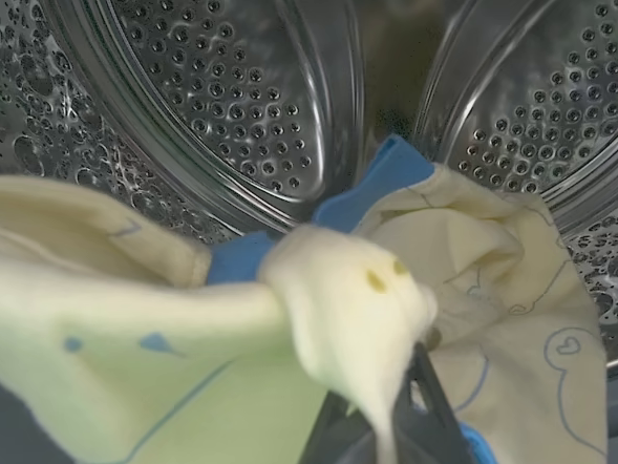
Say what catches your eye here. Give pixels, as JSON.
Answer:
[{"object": "drum", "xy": [208, 49]}, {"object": "garment", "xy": [166, 341]}]

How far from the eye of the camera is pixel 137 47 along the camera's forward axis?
1.394ft

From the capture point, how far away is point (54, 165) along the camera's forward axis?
13.42 inches

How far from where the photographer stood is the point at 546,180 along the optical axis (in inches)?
16.73

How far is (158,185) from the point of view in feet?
1.382

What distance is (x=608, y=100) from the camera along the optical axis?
0.386 meters

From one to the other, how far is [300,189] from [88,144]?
17.2cm

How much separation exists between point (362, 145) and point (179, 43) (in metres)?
0.163

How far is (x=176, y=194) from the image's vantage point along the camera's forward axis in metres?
0.432

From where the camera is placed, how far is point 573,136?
15.95 inches

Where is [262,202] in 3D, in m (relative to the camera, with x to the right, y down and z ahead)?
(-0.040, -0.027, 0.476)

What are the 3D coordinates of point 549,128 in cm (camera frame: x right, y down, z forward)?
(19.8, -8.6, 40.6)

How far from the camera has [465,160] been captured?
430 mm

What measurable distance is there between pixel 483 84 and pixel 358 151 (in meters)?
0.113

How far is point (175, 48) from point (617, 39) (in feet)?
1.116
